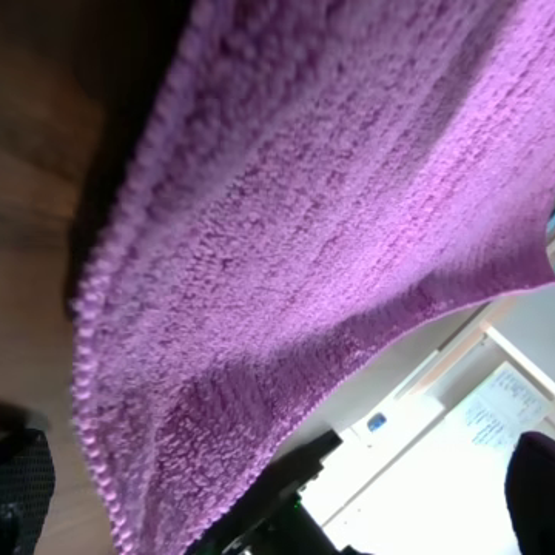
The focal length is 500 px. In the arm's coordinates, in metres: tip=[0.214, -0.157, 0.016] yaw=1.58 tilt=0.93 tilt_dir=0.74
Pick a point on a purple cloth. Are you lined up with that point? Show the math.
Purple cloth: at (370, 130)
Where the gripper would land, going straight down: (186, 357)
Gap right in the image ~ 0.048 m
Gap up in the image ~ 0.031 m
Image right, in the arm's axes = (cos(yaw), sin(yaw)) = (cos(1.58), sin(1.58)) = (-0.009, 1.000)
Image up, in the arm's axes = (-sin(yaw), cos(yaw)) = (-1.000, -0.009)
Move = gap right * image right + gap up * image up = 0.048 * (-0.009, 1.000) + 0.031 * (-1.000, -0.009) = (-0.031, 0.048) m
Target = tip + move = (0.214, -0.157) + (-0.031, 0.048) = (0.183, -0.109) m
Distance to move = sqrt((-0.031)**2 + 0.048**2) = 0.057 m
Lined up (within 0.02 m)? 0.057 >= 0.02, so no
